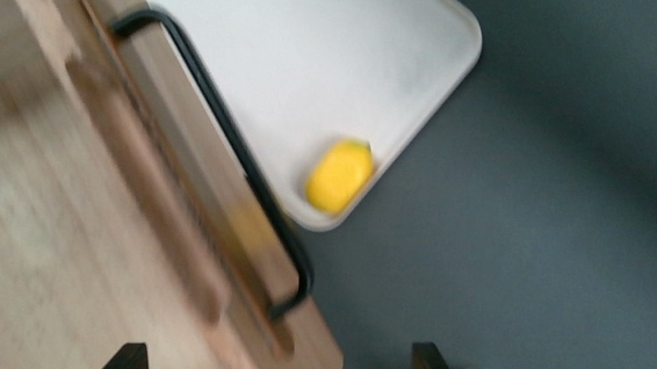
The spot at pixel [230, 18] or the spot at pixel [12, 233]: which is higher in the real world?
the spot at pixel [12, 233]
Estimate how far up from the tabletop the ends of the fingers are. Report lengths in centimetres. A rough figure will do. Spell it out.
thirty-three centimetres
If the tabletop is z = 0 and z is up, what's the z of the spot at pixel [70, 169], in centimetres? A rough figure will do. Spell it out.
twenty centimetres
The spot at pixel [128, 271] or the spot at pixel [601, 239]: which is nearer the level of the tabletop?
the spot at pixel [601, 239]
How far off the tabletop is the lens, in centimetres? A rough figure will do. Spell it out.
forty-seven centimetres
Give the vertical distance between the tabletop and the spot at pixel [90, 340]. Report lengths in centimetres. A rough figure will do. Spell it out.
twenty-one centimetres
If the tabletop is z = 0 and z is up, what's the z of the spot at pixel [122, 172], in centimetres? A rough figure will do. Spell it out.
thirty-two centimetres
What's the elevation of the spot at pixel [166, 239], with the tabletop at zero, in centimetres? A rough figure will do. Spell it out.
thirty-two centimetres
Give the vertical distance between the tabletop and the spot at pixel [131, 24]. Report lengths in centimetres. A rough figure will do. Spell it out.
twenty-eight centimetres
